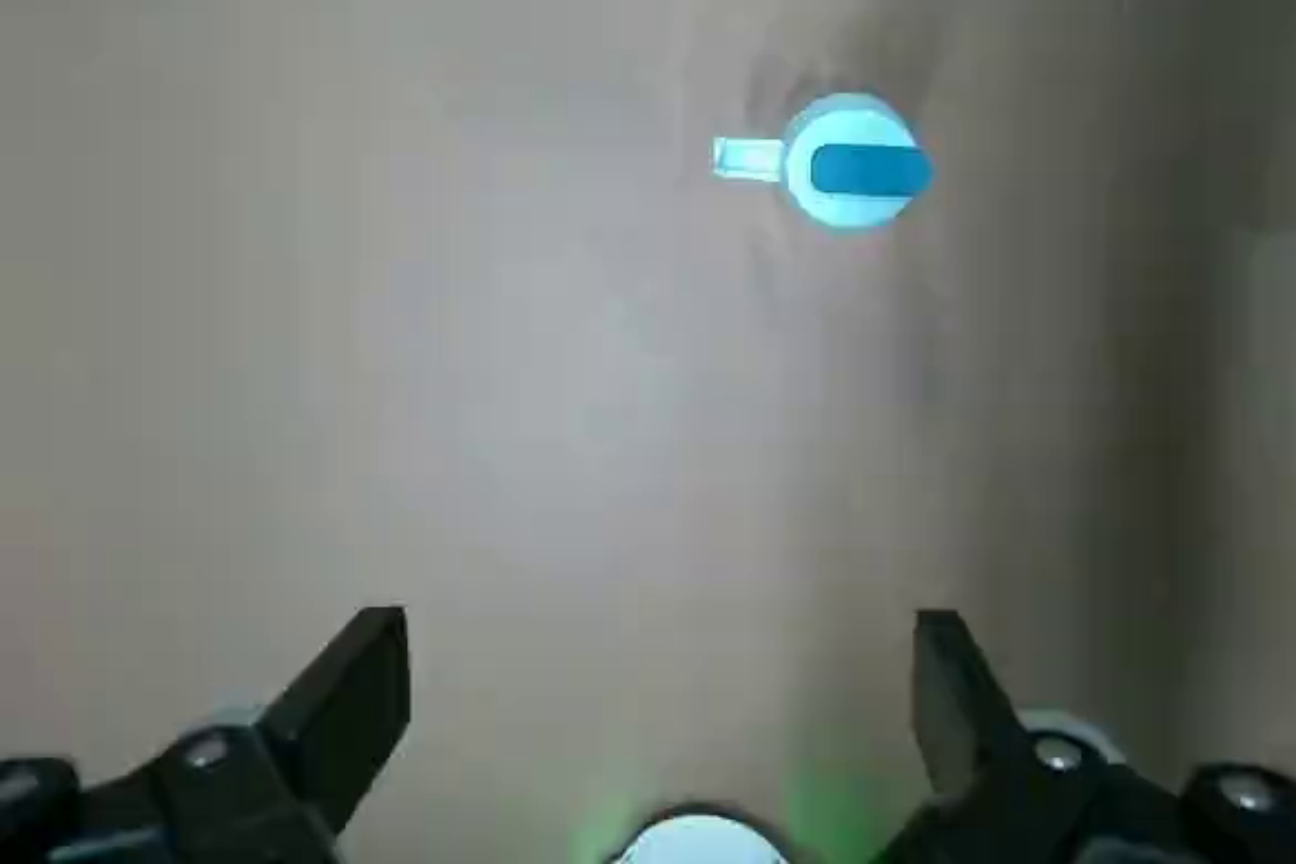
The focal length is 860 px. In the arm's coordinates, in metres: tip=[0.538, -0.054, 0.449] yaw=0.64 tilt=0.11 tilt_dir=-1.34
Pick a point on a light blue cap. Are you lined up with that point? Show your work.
Light blue cap: at (849, 160)
Where the gripper would land: (741, 267)
Offset right in the image ≈ 0.055 m
Offset up in the image ≈ 0.076 m
Image right, in the arm's axes = (cos(yaw), sin(yaw)) = (cos(0.64), sin(0.64)) = (0.802, 0.597)
Image up, in the arm's axes = (-sin(yaw), cos(yaw)) = (-0.597, 0.802)
Move = offset right × image right + offset up × image up = 0.055 × (0.802, 0.597) + 0.076 × (-0.597, 0.802) = (-0.001, 0.094) m
Target = tip + move = (0.538, -0.054) + (-0.001, 0.094) = (0.537, 0.040) m
Distance to move = √((-0.001)² + 0.094²) = 0.094 m
Lined up (within 0.02 m)? 0.094 ≥ 0.02, so no
